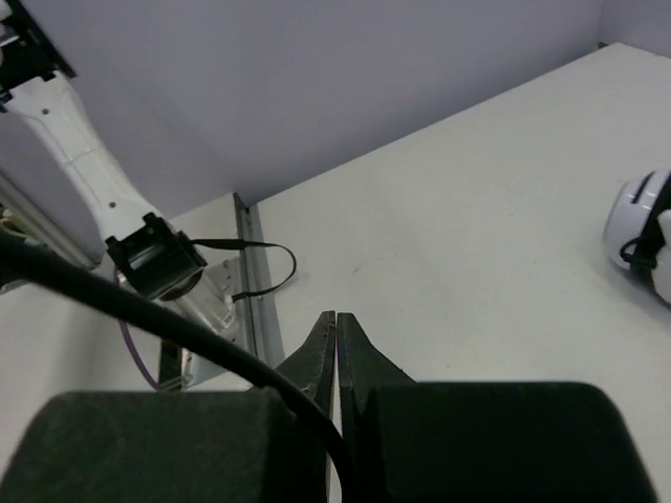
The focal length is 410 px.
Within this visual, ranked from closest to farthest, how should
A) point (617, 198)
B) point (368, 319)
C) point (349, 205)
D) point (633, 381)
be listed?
point (633, 381), point (617, 198), point (368, 319), point (349, 205)

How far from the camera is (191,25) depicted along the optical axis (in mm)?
588

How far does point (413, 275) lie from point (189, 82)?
17.86 inches

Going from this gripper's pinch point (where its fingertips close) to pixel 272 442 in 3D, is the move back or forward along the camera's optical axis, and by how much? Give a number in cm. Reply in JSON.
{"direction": "back", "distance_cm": 11.4}

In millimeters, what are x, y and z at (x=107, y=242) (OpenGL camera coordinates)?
(-244, 12, -428)

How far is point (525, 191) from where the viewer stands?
0.532m

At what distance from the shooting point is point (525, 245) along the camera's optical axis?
0.473 m

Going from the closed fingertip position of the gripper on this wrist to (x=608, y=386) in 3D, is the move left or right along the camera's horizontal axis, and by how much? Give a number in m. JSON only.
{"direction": "right", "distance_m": 0.226}

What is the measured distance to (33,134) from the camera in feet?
2.027

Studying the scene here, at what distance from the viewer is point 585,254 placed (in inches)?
17.26

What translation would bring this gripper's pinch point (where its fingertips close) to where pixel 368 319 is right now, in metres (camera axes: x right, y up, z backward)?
(0.034, -0.051, -0.326)

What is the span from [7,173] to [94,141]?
32.5 centimetres

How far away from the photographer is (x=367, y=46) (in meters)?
0.661

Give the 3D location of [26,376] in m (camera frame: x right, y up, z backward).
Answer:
(-0.464, -0.181, -0.602)

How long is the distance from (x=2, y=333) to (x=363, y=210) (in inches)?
25.85

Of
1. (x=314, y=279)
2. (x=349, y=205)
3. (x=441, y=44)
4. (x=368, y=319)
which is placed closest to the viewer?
(x=368, y=319)

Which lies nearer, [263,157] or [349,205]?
[349,205]

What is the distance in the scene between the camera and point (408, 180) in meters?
0.631

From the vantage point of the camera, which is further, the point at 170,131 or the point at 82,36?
the point at 170,131

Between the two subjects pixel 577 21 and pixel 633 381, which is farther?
pixel 577 21

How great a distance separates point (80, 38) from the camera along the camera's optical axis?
0.566 metres

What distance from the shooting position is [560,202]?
500mm

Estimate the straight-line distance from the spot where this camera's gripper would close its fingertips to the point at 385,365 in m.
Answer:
0.055

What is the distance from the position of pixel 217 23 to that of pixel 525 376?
23.94 inches

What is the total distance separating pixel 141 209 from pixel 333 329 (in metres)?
0.387

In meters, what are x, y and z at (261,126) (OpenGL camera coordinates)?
(-0.135, 0.218, -0.699)

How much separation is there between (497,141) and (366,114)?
0.233 meters
